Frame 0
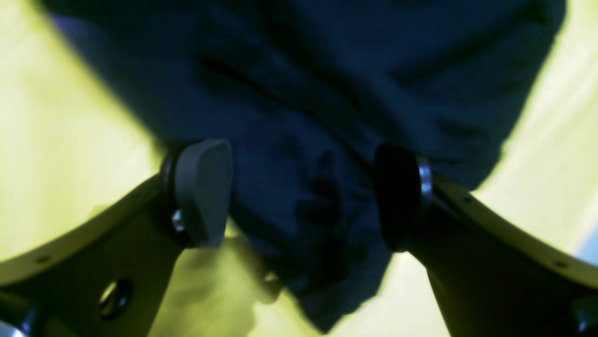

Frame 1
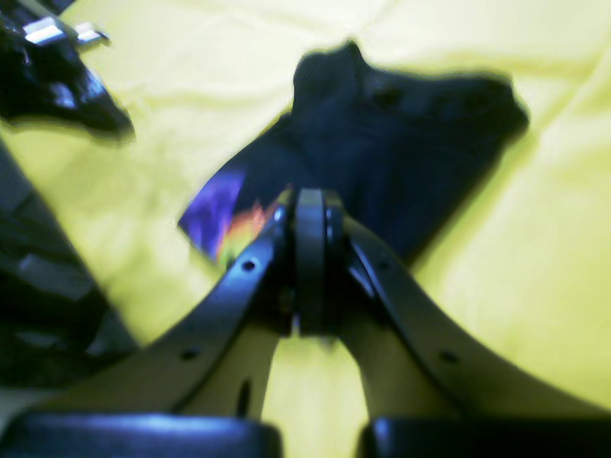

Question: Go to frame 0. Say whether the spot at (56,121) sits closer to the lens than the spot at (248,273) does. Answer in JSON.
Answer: {"estimate": true}

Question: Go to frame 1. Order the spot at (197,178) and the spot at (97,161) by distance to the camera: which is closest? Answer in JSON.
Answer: {"estimate": "spot at (197,178)"}

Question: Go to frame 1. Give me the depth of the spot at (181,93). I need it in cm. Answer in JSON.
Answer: {"estimate_cm": 40.2}

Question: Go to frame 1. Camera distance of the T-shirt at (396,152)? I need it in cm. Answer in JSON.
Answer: {"estimate_cm": 28.1}

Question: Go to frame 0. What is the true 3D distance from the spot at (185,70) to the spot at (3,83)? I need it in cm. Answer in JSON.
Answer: {"estimate_cm": 8.0}

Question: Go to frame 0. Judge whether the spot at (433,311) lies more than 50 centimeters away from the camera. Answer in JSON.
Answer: {"estimate": false}

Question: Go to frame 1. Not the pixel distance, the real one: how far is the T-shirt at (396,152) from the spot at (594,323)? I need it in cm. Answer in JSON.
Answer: {"estimate_cm": 17.3}

